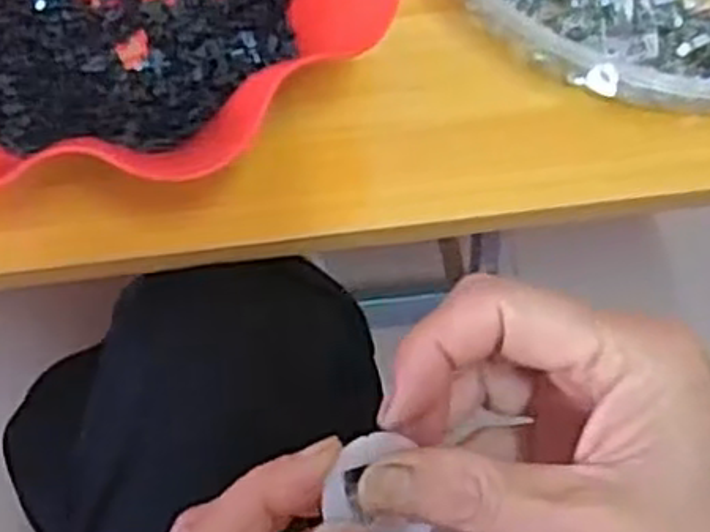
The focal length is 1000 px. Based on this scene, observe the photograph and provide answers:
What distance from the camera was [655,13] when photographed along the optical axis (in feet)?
1.363

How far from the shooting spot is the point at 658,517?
0.234m

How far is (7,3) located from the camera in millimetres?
392

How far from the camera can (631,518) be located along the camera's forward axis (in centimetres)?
23.5

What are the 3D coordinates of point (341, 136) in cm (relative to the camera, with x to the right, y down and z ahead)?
(-0.7, -5.2, 40.3)

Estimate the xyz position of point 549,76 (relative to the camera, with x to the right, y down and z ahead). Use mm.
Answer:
(74, -75, 408)

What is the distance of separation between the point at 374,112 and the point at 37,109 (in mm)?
133

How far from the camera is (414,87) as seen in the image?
405 millimetres

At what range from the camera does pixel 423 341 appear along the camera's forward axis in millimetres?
250

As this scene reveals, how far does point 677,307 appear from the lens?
3.161 ft

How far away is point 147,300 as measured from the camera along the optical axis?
1.278ft

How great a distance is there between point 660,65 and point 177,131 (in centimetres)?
18.7

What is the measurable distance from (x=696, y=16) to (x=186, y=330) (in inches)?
9.33

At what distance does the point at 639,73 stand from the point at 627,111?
0.017m

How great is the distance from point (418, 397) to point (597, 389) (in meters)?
0.042

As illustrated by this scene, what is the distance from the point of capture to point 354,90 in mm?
403

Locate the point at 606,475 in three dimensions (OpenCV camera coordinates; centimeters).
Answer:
(5.8, 4.9, 24.4)

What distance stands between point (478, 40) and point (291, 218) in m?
0.102
